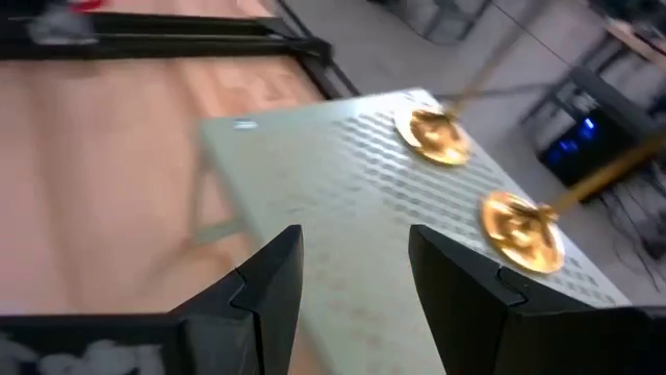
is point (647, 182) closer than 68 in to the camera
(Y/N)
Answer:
N.
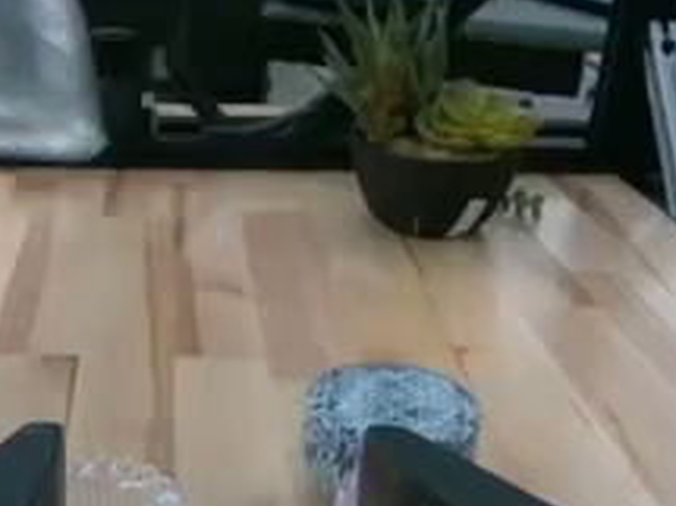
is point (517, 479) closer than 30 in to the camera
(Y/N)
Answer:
Y.
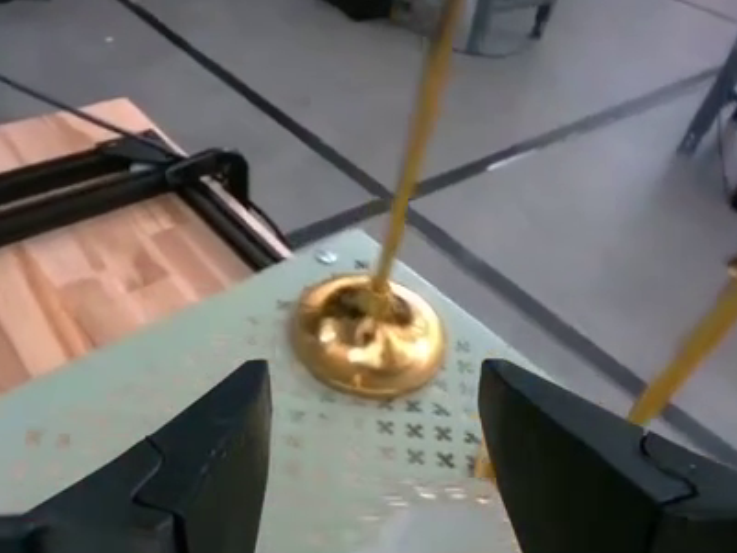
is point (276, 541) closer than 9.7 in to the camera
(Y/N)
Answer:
Y.
